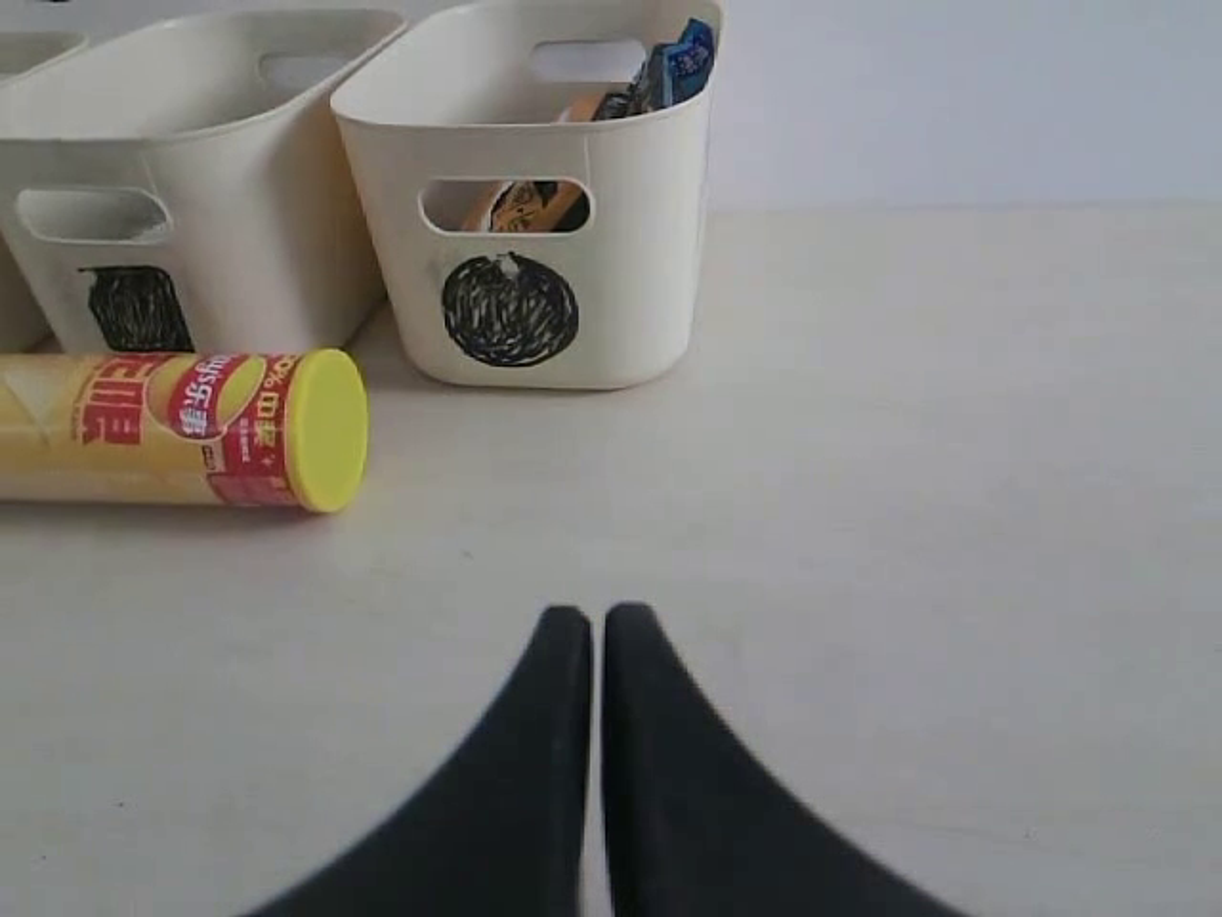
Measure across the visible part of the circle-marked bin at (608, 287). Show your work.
Physical size ≈ 16.1 cm
Edge pixels: (361, 194), (703, 194)
Apparent size = 703 − 361 = 342 px
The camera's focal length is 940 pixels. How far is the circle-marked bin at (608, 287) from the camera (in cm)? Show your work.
Distance = focal length × physical size ÷ apparent size = 940 × 16.1 ÷ 342 = 44.3 cm
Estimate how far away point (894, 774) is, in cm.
29.8
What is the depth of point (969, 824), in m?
0.283
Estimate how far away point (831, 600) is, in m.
0.358
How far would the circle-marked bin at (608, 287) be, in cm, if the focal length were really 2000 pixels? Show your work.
Distance = focal length × physical size ÷ apparent size = 2000 × 16.1 ÷ 342 = 94.2 cm
